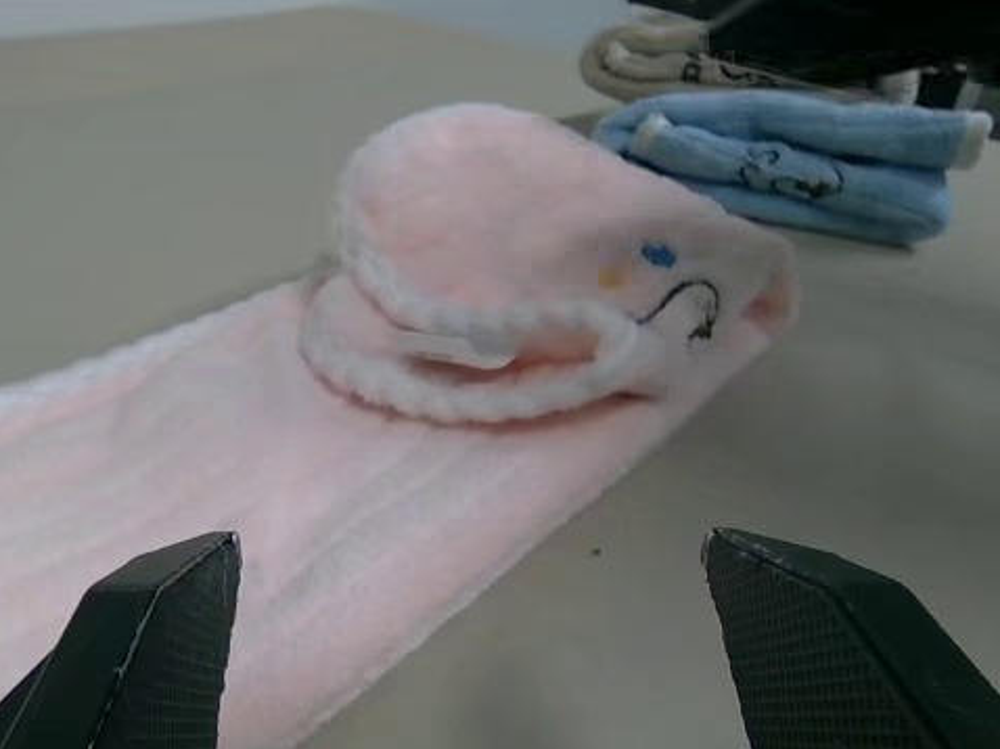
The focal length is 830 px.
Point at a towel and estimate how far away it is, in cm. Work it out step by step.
Pixel: (789, 160)
Opposite edges: (783, 221), (796, 95)
Span in the image = √((796 − 783)² + (221 − 95)²) = 127 px
Real span ≈ 5.5 cm
Depth = focal length × real span / span in the image = 830 × 5.5 / 127 = 35.9 cm
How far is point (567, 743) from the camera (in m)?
0.141
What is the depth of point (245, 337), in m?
0.243
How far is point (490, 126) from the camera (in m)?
0.254
